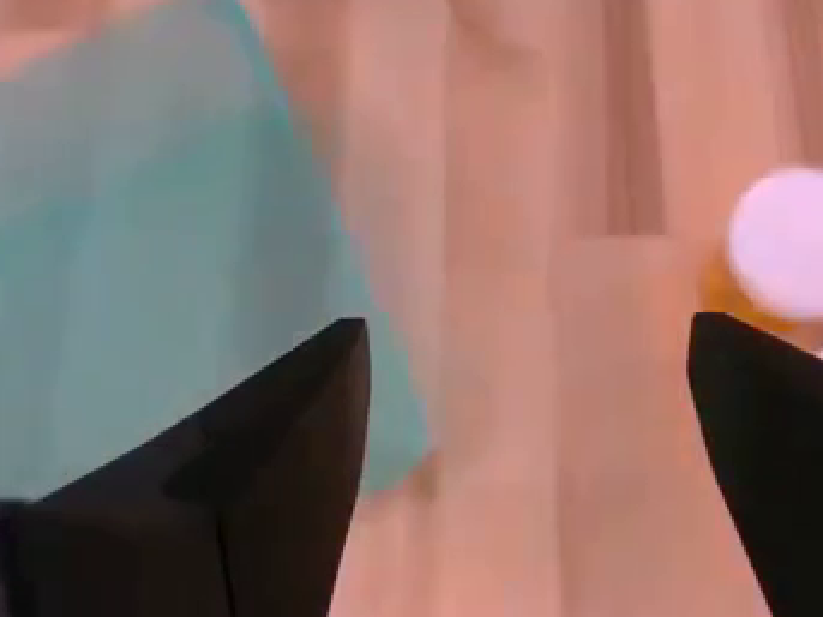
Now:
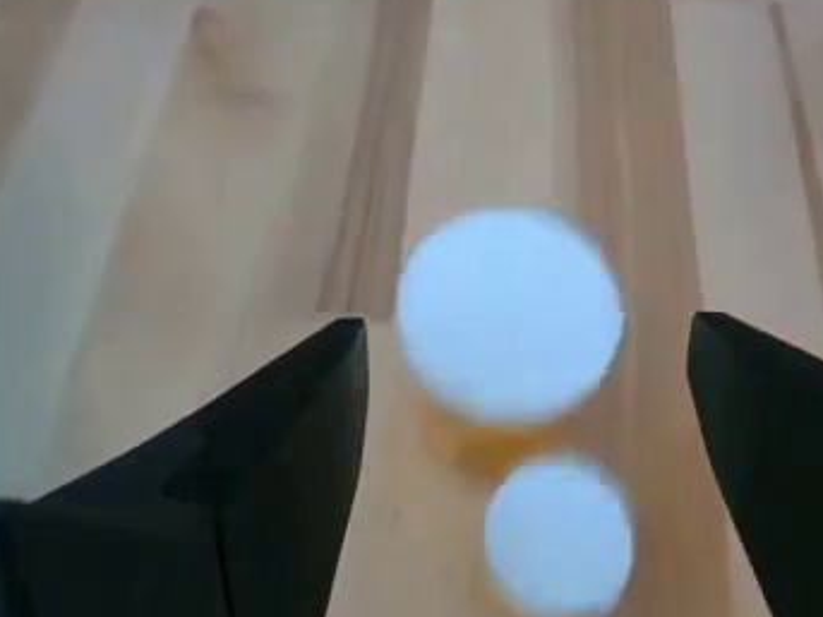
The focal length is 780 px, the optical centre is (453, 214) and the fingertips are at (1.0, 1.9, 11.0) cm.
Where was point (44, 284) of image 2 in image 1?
[401, 227]
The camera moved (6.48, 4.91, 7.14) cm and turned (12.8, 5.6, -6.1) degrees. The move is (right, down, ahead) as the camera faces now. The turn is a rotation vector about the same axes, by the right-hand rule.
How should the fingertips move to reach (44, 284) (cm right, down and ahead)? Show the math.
Same point in image 1: (401, 227)
Lens distortion: small
Without the rotation = (401, 227) rotated by (-12.8, -5.6, 6.1) degrees = (310, 396)
Parallax in x = 310 - 44 = 266 px
Pixels from centre = 310 - 453 = -143 px
Depth = (focal length * move right - pixels from centre * move ahead) / parallax = (780 * 6.48 - (-143) * 7.14) / 266 = (5054.4 - (-1021.02)) / 266 = 6075.42 / 266 = 22.8 cm
Right of the camera ~ -12.1 cm
Down from the camera ~ 2.1 cm
Offset = (right, down, depth) - fingertips = (-12.1, 2.1, 22.8) - (1.0, 1.9, 11.0) = (-13.1, 0.2, 11.8) cm
Between the fingers? no
